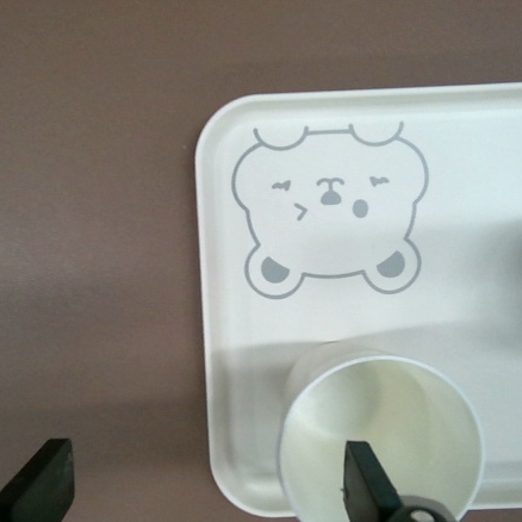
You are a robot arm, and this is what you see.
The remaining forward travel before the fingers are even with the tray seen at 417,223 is 3.5 in.
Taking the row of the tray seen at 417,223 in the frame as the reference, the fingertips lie below it.
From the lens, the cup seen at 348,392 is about 9.9 in away.
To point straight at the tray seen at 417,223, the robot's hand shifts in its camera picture up.
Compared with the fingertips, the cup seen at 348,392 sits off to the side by 2.8 in right.
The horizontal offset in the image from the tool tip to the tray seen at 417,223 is 4.2 in right.
